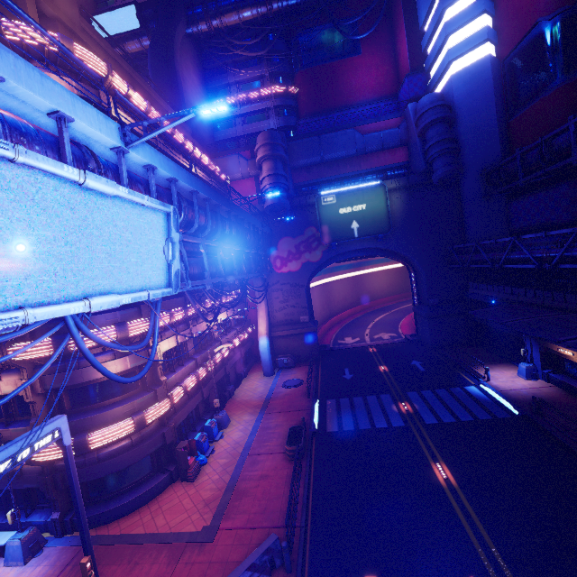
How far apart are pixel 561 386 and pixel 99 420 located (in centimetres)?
2803

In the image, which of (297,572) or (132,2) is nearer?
(297,572)

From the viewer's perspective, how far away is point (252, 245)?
2506cm

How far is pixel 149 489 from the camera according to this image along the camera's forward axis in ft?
49.3

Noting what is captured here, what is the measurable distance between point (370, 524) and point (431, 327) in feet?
77.6

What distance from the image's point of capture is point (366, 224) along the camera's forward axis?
3128cm

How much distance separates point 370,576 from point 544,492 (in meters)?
8.34

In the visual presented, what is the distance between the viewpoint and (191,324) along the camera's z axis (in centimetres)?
2147

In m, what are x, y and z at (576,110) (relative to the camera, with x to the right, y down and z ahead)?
(20.55, -12.70, 20.58)

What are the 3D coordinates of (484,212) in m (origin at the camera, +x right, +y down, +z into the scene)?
(19.46, -7.56, 28.62)

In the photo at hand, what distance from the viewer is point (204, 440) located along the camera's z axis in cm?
1848

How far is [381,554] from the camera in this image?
35.1 ft

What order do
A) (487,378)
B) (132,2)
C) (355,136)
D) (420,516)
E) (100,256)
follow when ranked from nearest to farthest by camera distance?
(100,256) → (420,516) → (487,378) → (355,136) → (132,2)

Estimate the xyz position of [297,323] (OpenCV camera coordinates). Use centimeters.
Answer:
(100, 406, 3375)

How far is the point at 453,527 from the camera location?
1130 centimetres

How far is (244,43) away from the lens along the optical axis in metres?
38.2

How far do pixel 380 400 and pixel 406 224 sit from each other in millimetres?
18960

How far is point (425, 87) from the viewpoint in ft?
113

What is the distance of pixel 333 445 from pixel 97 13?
184ft

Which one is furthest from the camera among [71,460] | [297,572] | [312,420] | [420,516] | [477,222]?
[477,222]

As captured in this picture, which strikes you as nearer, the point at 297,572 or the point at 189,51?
the point at 297,572

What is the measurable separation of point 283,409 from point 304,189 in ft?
81.3

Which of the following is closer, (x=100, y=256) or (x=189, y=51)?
(x=100, y=256)
